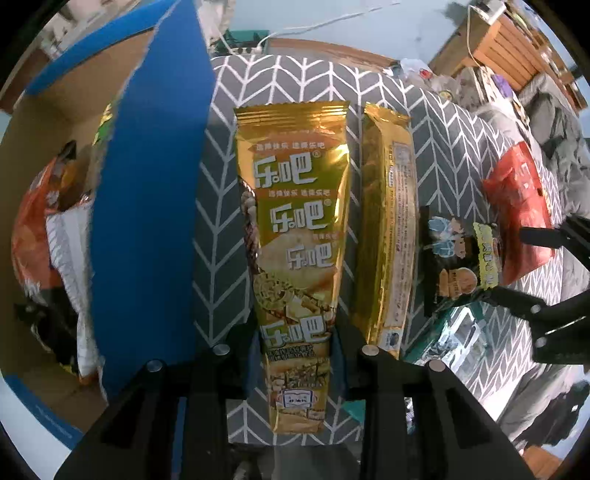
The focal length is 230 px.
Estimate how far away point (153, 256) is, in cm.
9.8
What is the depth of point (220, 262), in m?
0.164
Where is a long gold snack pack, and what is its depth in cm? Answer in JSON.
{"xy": [291, 148], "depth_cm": 6.7}
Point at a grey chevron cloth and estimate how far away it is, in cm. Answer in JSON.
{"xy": [457, 147], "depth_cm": 18.5}
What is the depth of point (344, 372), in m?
0.071
